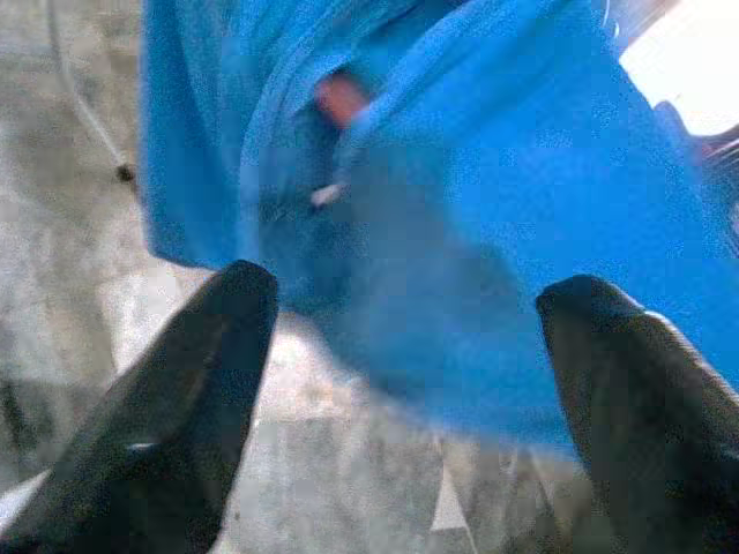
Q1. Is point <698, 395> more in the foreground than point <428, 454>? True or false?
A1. true

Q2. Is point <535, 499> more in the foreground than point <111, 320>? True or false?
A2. false

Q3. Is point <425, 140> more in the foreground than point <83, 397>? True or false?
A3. true

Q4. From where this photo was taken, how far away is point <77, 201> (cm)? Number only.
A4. 89.4

